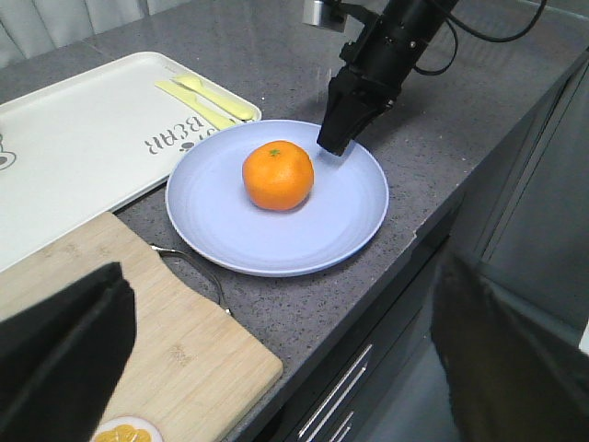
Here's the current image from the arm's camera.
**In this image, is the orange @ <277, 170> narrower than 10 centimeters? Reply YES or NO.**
YES.

